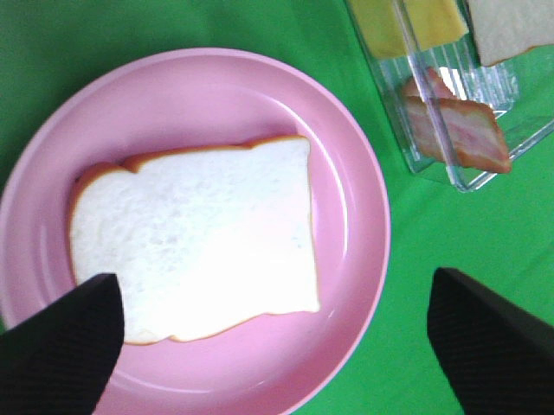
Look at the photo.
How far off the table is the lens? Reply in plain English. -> It's 23.8 cm up.
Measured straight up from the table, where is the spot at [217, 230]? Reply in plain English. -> It's 2.8 cm up.
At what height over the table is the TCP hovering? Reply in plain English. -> The drop is 13.3 cm.
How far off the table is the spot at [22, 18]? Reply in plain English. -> Its height is 0.0 cm.
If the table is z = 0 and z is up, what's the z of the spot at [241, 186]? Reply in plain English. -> It's 2.9 cm up.
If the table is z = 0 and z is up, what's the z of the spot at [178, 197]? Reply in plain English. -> Its height is 2.6 cm.
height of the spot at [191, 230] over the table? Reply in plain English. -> It's 2.6 cm up.
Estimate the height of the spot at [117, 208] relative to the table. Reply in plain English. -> It's 2.4 cm up.
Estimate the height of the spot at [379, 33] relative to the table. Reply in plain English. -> Its height is 2.2 cm.
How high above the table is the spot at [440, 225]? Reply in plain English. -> It's 0.0 cm up.
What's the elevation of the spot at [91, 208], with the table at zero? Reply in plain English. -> Its height is 2.3 cm.
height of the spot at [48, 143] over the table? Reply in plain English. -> Its height is 2.8 cm.
